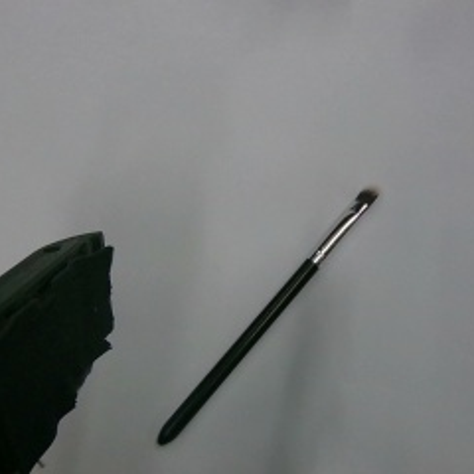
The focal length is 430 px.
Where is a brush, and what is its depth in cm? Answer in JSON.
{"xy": [269, 318], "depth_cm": 19.8}
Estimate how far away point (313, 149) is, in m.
0.230
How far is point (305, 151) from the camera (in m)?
0.230
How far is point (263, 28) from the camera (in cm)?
25.7
